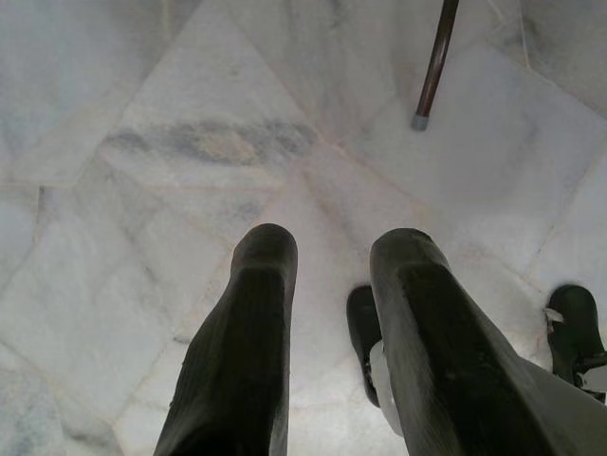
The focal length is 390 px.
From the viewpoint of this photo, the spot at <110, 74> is 67.8 centimetres away.
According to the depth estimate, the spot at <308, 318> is 63.2 centimetres from the camera.
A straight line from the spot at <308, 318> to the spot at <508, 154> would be 42.2 centimetres long.
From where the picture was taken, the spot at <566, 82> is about 61.1 centimetres away.
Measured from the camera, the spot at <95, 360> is 66.1 centimetres away.
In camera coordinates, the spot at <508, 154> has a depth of 61.5 centimetres.
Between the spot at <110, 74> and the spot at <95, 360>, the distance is 50.5 centimetres.
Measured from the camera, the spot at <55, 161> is 68.0 centimetres away.
